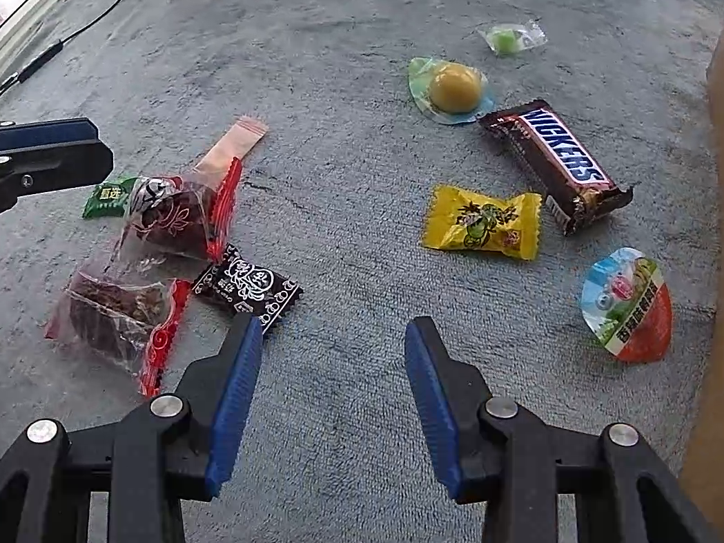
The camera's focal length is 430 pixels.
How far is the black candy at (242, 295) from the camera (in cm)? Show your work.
True size ≈ 2.3 cm
Opposite edges: (233, 312), (260, 266)
Size in the image = √((260 − 233)² + (312 − 266)²) = 53 px
Distance from the camera = focal length × true size / size in the image = 430 × 2.3 / 53 = 18.7 cm
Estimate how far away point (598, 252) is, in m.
0.15
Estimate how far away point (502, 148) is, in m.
0.19
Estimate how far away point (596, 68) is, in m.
0.20
